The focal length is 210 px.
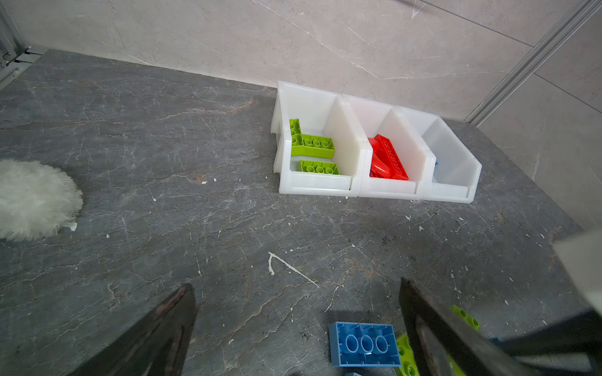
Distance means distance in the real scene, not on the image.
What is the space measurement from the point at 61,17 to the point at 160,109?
24.1 cm

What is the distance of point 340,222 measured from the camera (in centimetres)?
31.0

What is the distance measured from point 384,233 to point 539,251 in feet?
1.119

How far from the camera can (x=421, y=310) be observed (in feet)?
0.265

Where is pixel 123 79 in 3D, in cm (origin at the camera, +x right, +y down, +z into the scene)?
(-31.3, -16.3, 36.8)

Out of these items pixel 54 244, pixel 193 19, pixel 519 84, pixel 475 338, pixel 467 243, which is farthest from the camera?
pixel 519 84

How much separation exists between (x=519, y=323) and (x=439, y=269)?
11.8cm

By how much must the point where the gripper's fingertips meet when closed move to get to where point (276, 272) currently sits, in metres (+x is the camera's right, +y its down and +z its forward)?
(-0.027, 0.050, 0.148)

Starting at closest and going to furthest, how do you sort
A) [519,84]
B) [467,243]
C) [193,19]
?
[467,243] → [193,19] → [519,84]

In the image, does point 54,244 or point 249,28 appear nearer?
point 54,244

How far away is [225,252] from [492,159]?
0.740 metres

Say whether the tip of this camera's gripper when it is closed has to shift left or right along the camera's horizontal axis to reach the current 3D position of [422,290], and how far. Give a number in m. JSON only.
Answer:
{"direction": "right", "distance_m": 0.049}

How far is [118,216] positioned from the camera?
232 mm

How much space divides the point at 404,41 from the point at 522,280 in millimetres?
513

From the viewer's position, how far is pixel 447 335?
0.223 ft

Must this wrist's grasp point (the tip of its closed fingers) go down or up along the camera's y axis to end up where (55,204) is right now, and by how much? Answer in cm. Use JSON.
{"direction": "up", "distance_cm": 2.8}

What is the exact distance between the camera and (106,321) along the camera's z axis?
17.9 centimetres

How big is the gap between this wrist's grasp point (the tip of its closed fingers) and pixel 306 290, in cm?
16.0

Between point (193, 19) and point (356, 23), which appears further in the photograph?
point (356, 23)

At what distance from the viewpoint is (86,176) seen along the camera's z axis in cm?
24.8

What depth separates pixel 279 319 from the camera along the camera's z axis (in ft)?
0.704

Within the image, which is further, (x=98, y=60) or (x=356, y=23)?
(x=356, y=23)

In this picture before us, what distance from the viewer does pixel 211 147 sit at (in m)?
0.328

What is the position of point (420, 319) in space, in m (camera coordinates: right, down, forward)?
(0.047, 0.051, 0.082)

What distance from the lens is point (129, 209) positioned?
9.41 inches

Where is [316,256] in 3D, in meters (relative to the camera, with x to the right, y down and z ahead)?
(0.019, 0.092, 0.267)

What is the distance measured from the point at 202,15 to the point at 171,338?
19.37 inches
